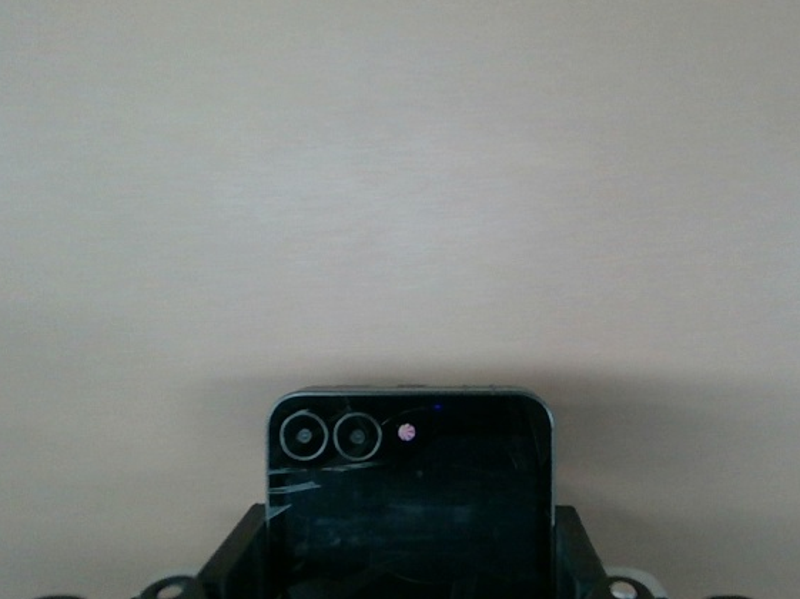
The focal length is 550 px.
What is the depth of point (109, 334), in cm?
19.2
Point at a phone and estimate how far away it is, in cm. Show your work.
Position in the image: (409, 495)
Opposite edges: (268, 520), (554, 520)
Span in the image = 554 − 268 = 286 px
Real span ≈ 7.0 cm
Depth = focal length × real span / span in the image = 550 × 7.0 / 286 = 13.5 cm
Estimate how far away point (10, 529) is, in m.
0.196
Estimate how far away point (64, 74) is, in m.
0.187
